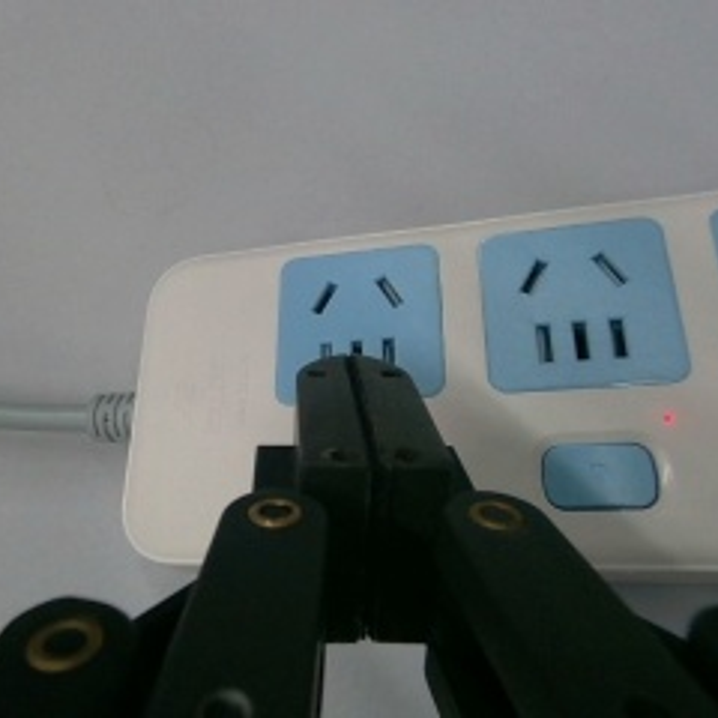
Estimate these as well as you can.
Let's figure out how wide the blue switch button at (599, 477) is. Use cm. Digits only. 1.1
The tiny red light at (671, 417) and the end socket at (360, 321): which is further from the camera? end socket
